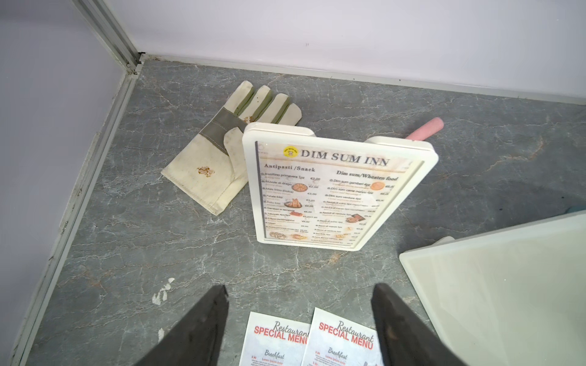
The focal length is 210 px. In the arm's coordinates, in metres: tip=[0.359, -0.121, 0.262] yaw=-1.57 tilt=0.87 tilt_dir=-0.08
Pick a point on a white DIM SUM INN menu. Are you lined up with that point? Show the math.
White DIM SUM INN menu: pixel (330, 196)
Spot straight below the gripper: (280, 279)
Offset right in the picture ≈ 0.048 m
Offset up in the picture ≈ 0.083 m
Picture right, in the arm's axes = (cos(yaw), sin(yaw)) = (cos(-1.57), sin(-1.57)) = (0.001, -1.000)
Picture up, in the arm's axes = (-sin(yaw), cos(yaw)) = (1.000, 0.001)
Move = offset right * picture right + offset up * picture up = 0.048 * (0.001, -1.000) + 0.083 * (1.000, 0.001) = (0.083, -0.048) m
Goal = tip + move = (0.359, -0.121) + (0.083, -0.048) = (0.442, -0.169) m
Length of the move = sqrt(0.083^2 + (-0.048)^2) = 0.096 m
Lined up (within 0.02 m)? 0.096 >= 0.02, so no
